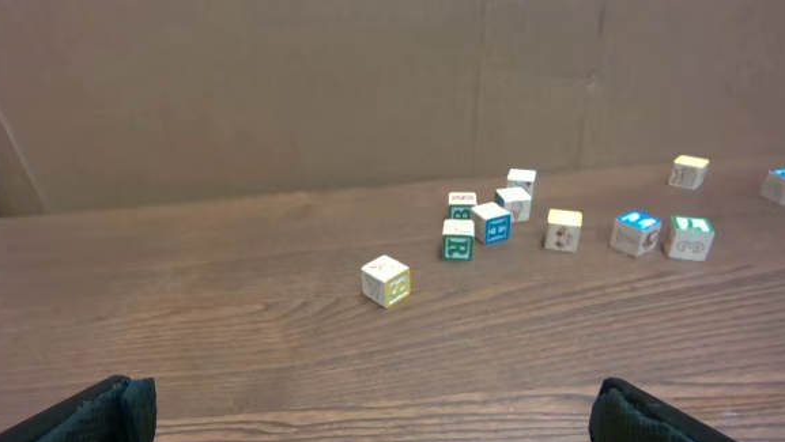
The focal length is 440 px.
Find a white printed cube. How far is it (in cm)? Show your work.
Location: (565, 219)
Opposite edges: (561, 250), (565, 211)
Size in pixels = √((565 − 561)² + (250 − 211)²) = 39 px
Physical size ≈ 3.9 cm
Distance = focal length × physical size / size in pixels = 440 × 3.9 / 39 = 44.0 cm
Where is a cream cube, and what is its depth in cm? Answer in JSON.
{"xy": [689, 167], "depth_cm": 52.3}
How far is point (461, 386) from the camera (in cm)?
30.6
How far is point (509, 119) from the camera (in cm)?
58.7
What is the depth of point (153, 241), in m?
0.532
